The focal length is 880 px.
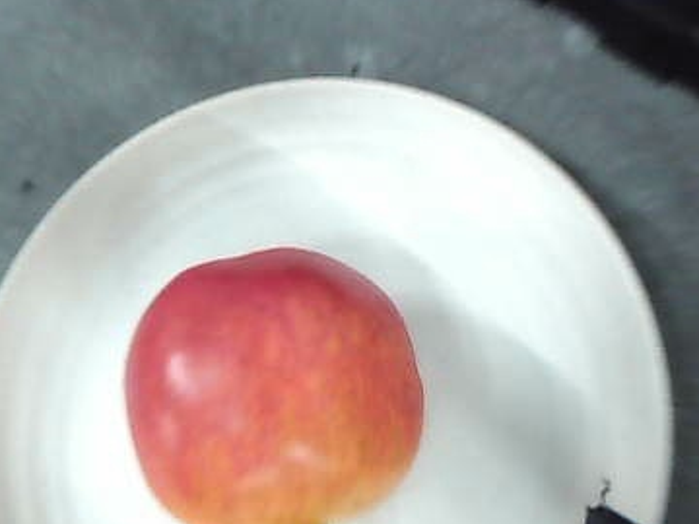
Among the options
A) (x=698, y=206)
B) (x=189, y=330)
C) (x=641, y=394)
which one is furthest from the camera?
(x=698, y=206)

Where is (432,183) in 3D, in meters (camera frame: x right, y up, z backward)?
(0.025, 0.024, -0.271)

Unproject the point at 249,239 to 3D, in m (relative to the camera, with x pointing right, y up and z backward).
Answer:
(-0.032, 0.007, -0.283)

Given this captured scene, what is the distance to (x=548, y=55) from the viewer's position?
285mm

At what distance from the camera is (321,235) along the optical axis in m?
0.28

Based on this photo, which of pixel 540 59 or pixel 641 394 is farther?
pixel 540 59

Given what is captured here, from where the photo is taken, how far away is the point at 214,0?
0.32 meters

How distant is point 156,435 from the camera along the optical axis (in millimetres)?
201

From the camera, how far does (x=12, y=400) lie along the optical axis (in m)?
0.27

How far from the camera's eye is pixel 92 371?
277 millimetres

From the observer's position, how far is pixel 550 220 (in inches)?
9.96

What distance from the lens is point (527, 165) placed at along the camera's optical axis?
254 millimetres

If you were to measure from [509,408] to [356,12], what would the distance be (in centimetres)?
14.2

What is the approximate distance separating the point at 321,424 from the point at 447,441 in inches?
2.89

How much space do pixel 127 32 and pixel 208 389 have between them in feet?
0.58

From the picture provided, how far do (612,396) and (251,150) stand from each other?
0.432 feet

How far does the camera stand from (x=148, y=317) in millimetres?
216

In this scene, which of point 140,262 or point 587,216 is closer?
point 587,216

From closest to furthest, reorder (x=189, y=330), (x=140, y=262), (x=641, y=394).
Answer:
1. (x=189, y=330)
2. (x=641, y=394)
3. (x=140, y=262)

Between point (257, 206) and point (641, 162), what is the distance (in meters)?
0.12

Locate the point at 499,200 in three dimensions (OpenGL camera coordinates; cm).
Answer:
(4.3, 1.7, -26.1)

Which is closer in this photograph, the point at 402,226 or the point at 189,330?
the point at 189,330

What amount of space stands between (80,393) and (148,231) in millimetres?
57
